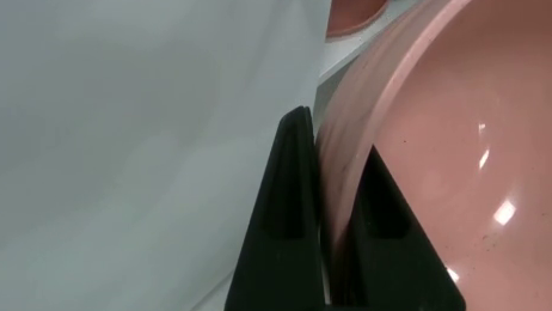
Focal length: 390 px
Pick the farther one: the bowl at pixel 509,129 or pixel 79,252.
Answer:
Pixel 79,252
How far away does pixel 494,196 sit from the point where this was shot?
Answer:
Roughly 6.8in
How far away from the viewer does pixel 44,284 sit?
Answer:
Roughly 8.7in
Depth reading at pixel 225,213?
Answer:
Roughly 14.5in
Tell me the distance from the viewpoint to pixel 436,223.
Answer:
Roughly 6.7in
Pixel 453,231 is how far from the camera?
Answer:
Roughly 6.7in
